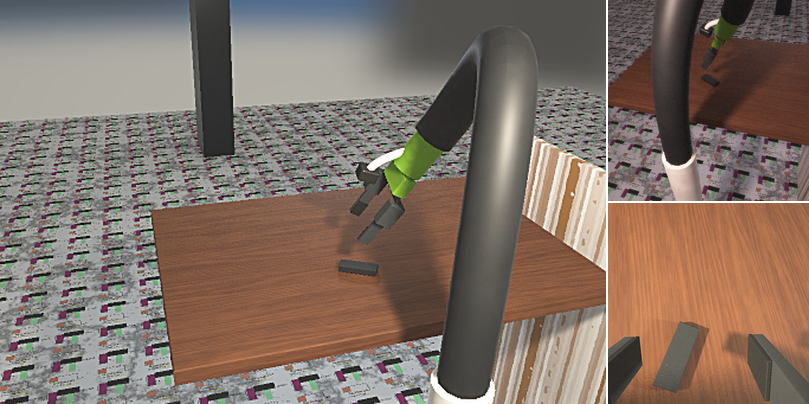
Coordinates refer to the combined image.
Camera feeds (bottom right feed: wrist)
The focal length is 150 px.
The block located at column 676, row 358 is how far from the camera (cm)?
I'd say 17.0cm.

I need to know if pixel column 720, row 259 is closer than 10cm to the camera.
Nope.

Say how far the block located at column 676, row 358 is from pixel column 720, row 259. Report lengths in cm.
16.5cm

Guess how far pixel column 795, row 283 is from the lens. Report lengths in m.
Maybe 0.269m.

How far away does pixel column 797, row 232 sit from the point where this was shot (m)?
Roughly 0.316m.

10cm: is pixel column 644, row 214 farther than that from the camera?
Yep.

